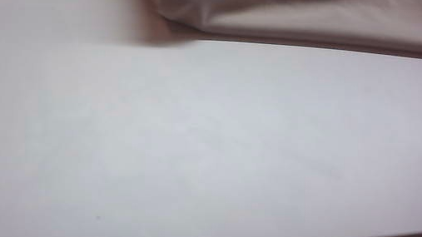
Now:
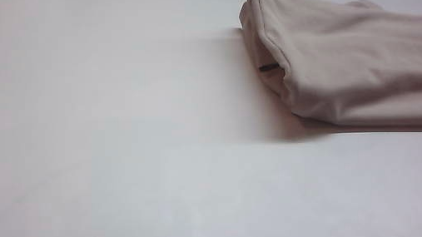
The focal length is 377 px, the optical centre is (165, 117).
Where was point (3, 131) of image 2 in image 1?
out of view
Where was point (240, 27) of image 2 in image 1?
out of view
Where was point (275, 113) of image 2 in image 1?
[143, 13]
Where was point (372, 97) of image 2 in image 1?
[240, 5]
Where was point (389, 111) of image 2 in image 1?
[254, 20]
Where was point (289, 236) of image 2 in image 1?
[137, 143]
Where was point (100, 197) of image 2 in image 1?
out of view
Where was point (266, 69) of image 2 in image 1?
out of view
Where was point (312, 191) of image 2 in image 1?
[167, 98]
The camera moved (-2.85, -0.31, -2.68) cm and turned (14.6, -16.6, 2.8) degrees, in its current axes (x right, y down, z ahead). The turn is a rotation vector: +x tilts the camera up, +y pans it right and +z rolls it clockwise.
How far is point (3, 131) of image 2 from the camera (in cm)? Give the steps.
In image 1: out of view, so can't triangulate
Estimated depth ≈ 32.1 cm
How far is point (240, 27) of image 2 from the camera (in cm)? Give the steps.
In image 1: out of view, so can't triangulate
Estimated depth ≈ 49.6 cm
